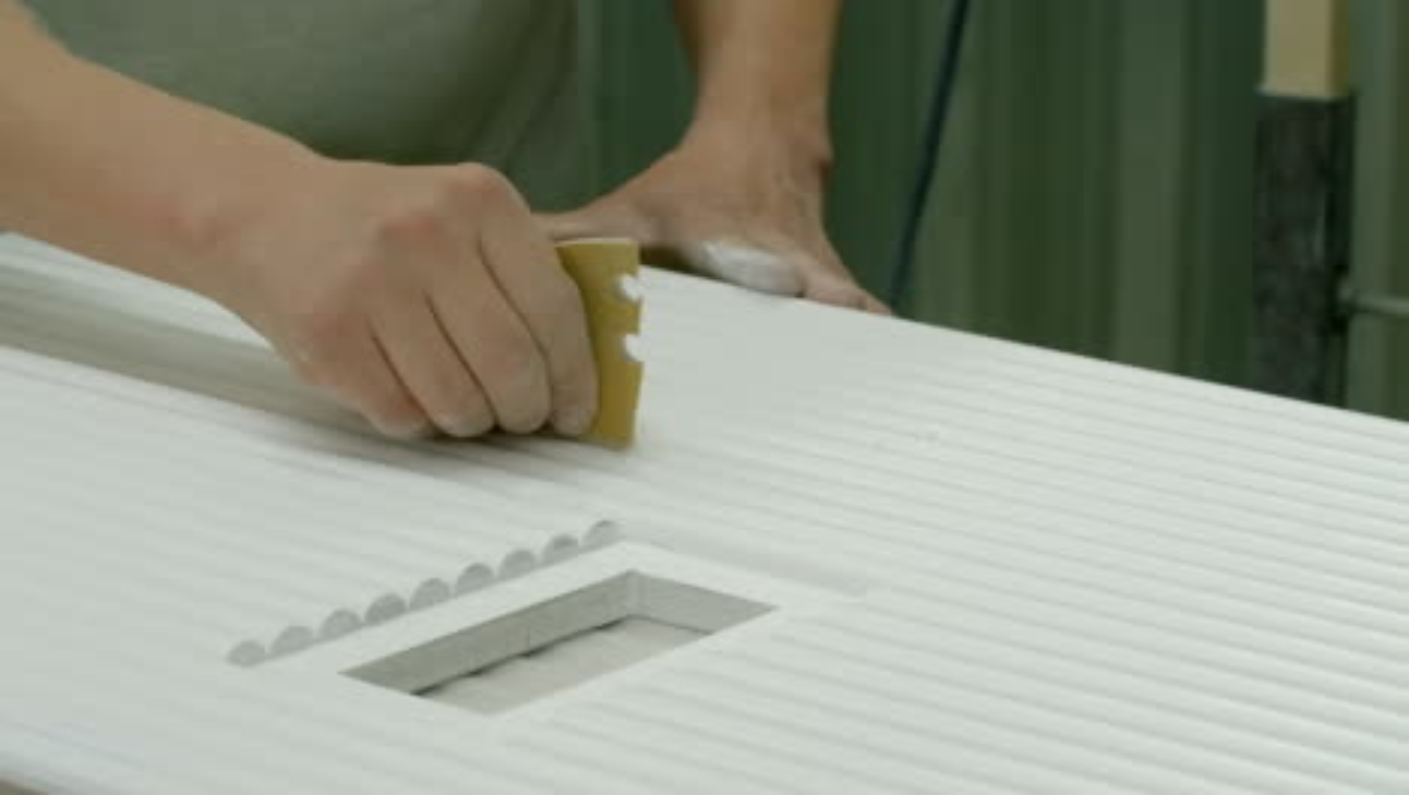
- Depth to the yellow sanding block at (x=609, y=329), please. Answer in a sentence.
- I'd say 1.42 meters.
